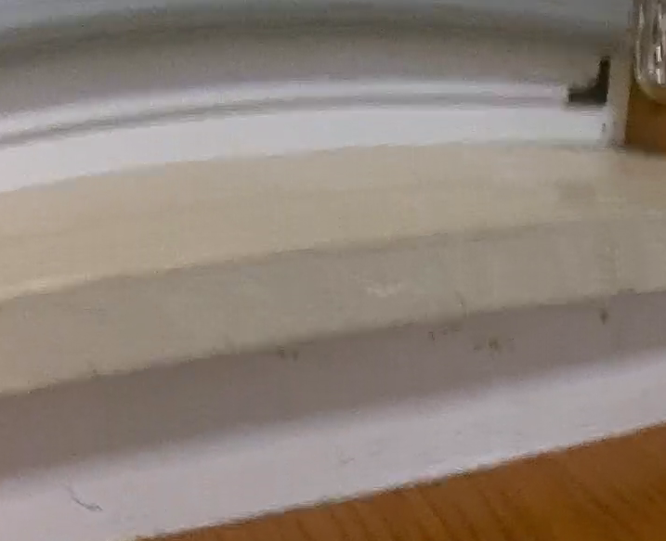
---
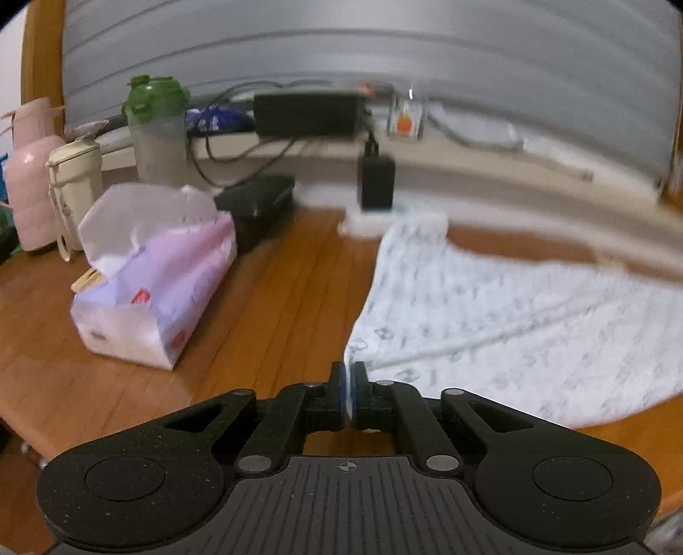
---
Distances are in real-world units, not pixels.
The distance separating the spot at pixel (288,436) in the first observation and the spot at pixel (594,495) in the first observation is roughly 118 millimetres.
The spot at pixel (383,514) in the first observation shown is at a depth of 237 millimetres.
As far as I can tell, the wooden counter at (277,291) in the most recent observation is 286 millimetres from the camera.
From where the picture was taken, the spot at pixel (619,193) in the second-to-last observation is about 236 millimetres away.
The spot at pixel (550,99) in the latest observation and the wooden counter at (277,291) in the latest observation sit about 507 millimetres from each other.
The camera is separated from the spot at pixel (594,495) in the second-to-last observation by 238 millimetres.
